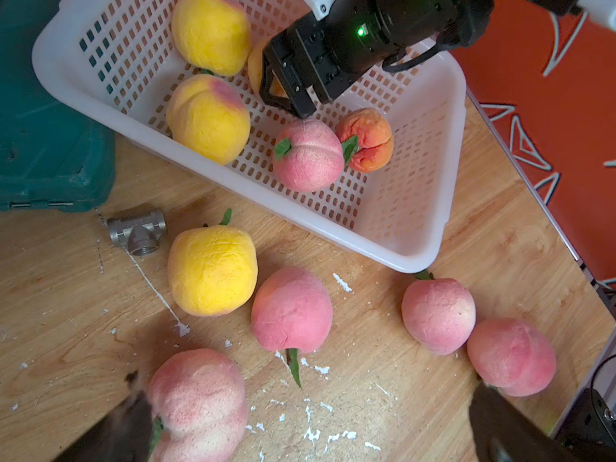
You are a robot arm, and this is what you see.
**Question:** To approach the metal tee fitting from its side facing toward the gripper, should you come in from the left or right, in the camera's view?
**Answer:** right

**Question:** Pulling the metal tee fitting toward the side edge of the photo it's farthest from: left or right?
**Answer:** right

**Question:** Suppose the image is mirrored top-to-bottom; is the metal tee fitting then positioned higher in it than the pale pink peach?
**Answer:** no

